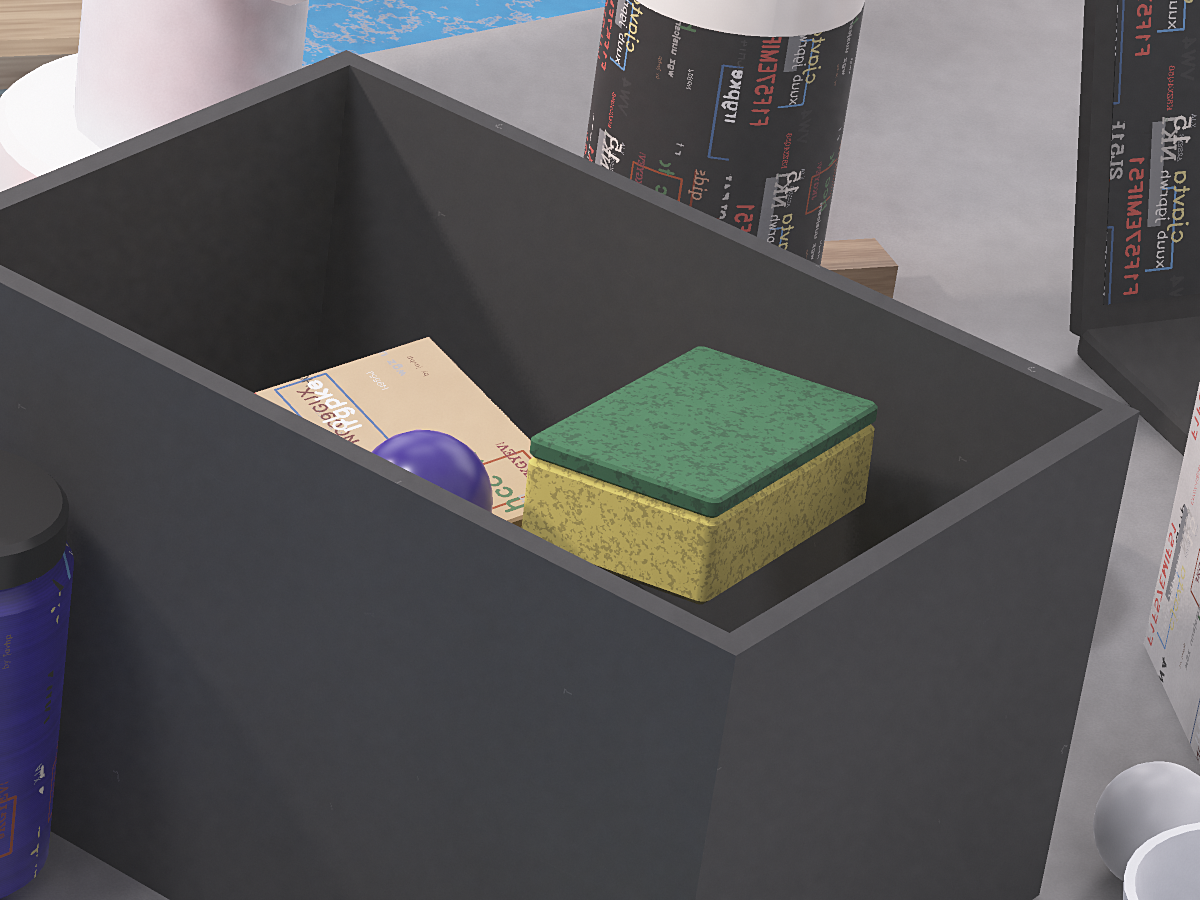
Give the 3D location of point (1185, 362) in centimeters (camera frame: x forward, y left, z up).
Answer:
(179.7, -21.4, 3.2)

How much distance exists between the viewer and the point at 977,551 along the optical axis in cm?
136.9

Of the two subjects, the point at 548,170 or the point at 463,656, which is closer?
the point at 463,656

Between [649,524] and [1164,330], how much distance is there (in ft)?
1.580

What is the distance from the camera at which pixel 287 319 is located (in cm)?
158.4

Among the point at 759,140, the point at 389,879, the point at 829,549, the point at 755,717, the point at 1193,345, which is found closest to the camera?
the point at 755,717

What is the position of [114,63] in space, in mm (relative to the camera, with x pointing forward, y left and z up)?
(1765, 174, 138)

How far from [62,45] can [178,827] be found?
1080mm

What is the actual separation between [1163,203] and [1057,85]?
223 millimetres

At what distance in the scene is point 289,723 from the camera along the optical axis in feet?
4.548

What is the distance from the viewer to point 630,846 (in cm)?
132.0

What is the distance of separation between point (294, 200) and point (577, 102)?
0.405 m

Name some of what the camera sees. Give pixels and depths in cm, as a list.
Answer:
- ball [1143,809]: 149.1 cm

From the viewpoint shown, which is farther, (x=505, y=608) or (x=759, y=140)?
(x=759, y=140)

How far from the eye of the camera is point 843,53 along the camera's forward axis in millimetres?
1676

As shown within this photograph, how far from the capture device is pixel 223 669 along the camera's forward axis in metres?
1.396

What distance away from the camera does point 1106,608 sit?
1.659 m

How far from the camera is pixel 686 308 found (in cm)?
150.3
